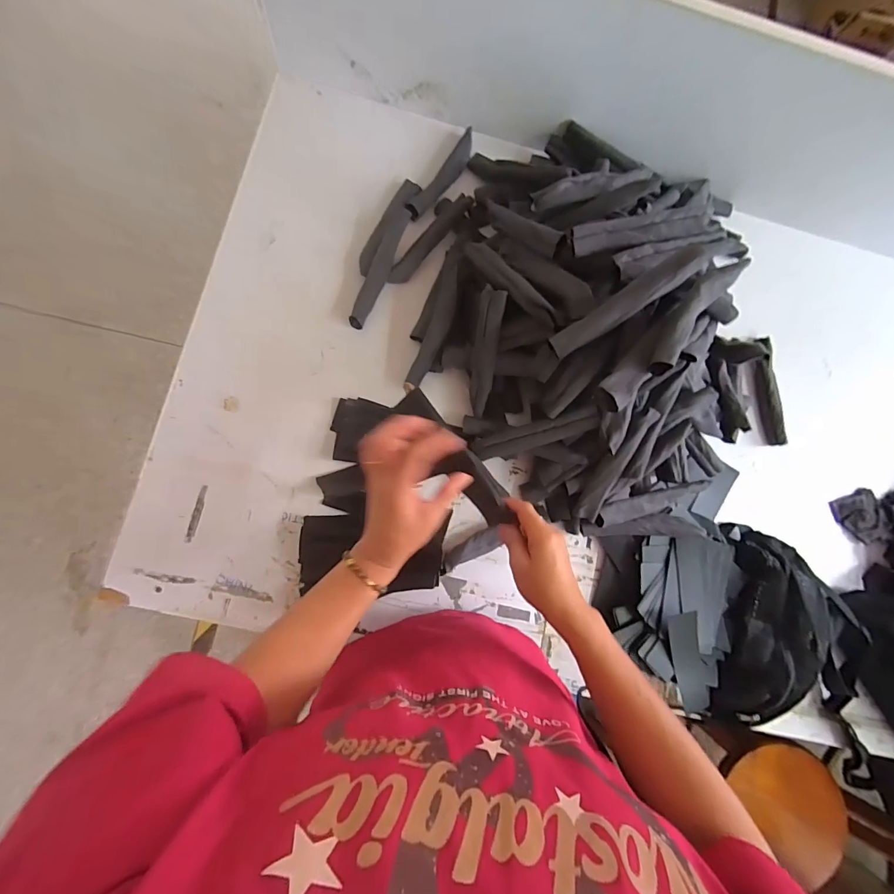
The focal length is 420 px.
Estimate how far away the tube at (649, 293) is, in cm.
50.0
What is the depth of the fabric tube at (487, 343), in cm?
60.9
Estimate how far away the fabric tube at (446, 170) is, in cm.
69.7
